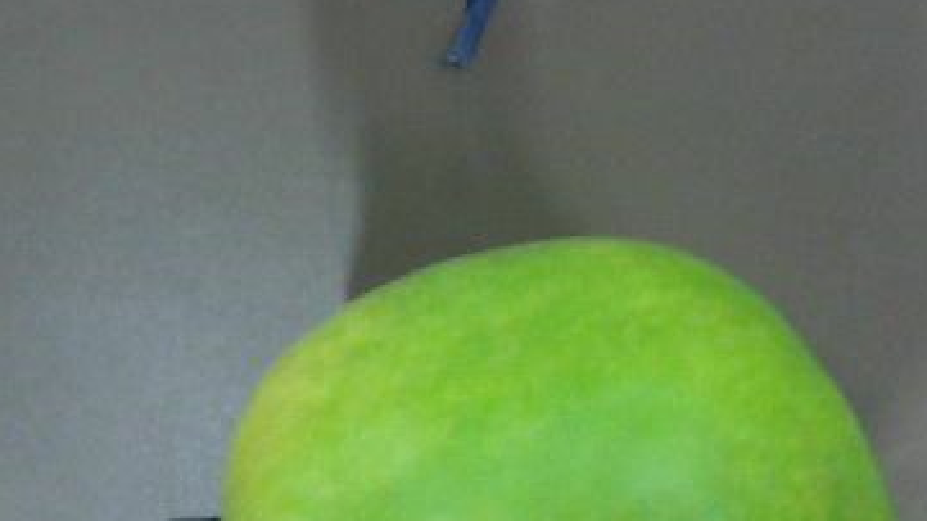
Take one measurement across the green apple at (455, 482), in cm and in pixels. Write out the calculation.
True size ≈ 8.1 cm
Opposite edges: (227, 482), (879, 482)
Size in the image = 879 - 227 = 652 px
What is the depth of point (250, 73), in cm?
17.5
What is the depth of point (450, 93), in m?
0.174
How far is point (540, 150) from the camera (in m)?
0.175
